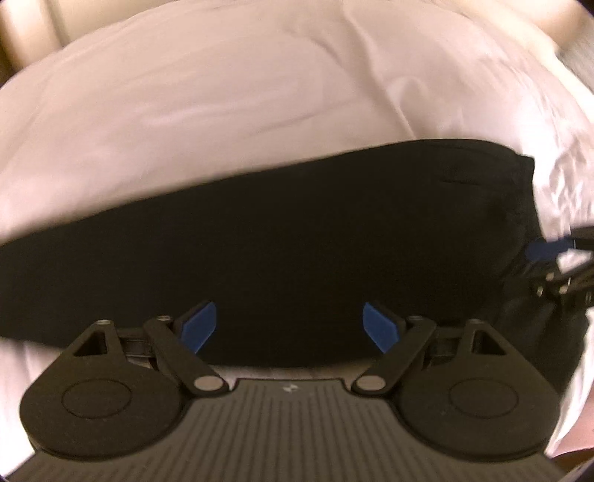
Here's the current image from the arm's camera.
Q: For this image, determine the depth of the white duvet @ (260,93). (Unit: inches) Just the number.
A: 14.7
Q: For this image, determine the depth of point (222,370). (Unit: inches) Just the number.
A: 8.9
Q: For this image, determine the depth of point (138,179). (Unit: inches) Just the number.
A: 11.7
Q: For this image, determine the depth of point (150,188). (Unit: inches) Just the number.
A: 11.6
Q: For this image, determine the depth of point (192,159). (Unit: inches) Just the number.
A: 12.4
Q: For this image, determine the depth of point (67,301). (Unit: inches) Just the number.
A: 8.7
